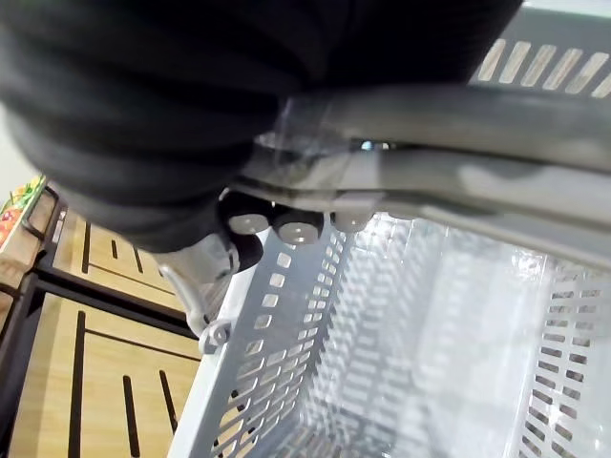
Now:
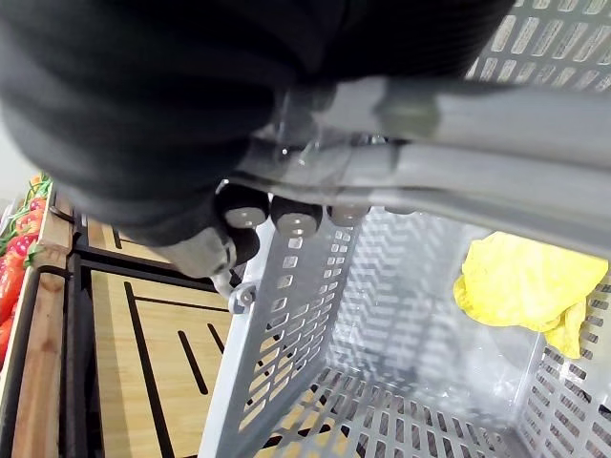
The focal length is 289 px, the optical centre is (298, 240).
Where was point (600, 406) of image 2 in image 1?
out of view
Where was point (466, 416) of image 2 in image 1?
out of view
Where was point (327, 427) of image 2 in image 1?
out of view
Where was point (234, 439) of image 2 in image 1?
out of view
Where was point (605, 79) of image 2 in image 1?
out of view
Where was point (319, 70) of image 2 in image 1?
on the gripper
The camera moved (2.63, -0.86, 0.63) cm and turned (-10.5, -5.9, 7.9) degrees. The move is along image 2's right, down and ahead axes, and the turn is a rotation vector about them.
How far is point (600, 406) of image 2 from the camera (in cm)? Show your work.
In image 1: out of view, so can't triangulate
Estimated depth ≈ 18.4 cm
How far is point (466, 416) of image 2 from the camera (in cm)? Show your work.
In image 1: out of view, so can't triangulate
Estimated depth ≈ 27.6 cm
